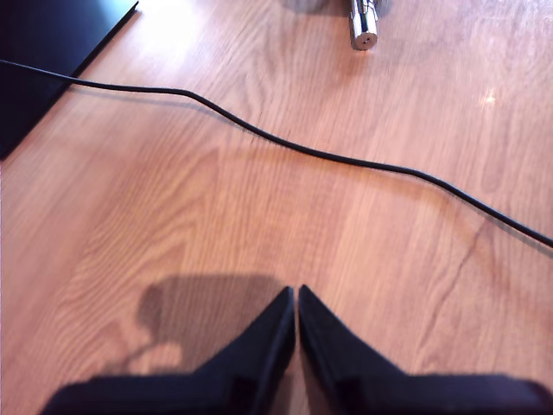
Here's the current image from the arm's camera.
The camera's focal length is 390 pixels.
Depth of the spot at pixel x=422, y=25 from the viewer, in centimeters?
The spot at pixel x=422, y=25 sits about 31 centimeters away.

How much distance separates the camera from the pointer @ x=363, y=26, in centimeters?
Roughly 30 centimeters from the viewpoint.

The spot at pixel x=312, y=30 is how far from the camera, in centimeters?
32 centimeters or so.

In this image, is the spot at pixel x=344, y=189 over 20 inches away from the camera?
No

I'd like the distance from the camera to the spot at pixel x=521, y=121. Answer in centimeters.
It's roughly 27 centimeters from the lens.

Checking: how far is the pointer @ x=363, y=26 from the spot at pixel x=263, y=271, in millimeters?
I'd say 200 millimeters.

